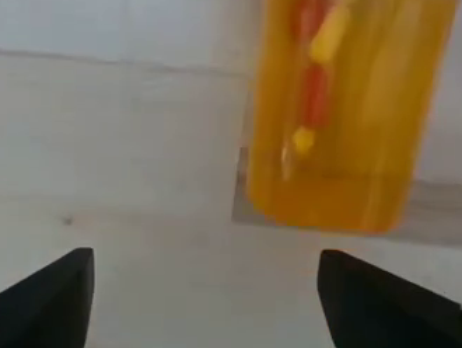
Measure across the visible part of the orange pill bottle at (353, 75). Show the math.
True size ~ 5.1 cm
Edges: (255, 63), (433, 86)
Size in the image = sqrt((433 - 255)**2 + (86 - 63)**2) = 179 px
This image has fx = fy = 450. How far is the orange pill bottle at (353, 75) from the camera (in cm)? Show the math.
Depth = focal length * true size / size in the image = 450 * 5.1 / 179 = 12.8 cm
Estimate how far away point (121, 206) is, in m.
0.142
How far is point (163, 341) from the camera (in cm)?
15.1
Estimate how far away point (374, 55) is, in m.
0.122
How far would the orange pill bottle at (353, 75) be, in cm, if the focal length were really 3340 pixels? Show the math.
Depth = focal length * true size / size in the image = 3340 * 5.1 / 179 = 95.2 cm
